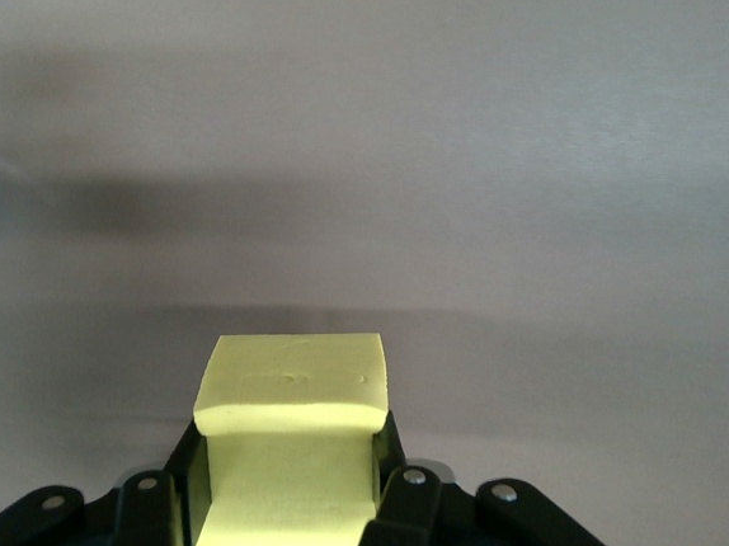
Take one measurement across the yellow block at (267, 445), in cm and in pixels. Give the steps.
Physical size: about 4.6 cm
Opposite edges: (208, 445), (371, 445)
Size in the image = 371 - 208 = 163 px
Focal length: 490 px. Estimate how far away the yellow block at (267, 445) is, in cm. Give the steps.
Depth = focal length * physical size / size in the image = 490 * 4.6 / 163 = 13.8 cm
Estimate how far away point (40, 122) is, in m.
0.26
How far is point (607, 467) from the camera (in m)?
0.26
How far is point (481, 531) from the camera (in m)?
0.10
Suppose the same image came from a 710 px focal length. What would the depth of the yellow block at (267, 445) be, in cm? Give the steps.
Depth = focal length * physical size / size in the image = 710 * 4.6 / 163 = 20.0 cm
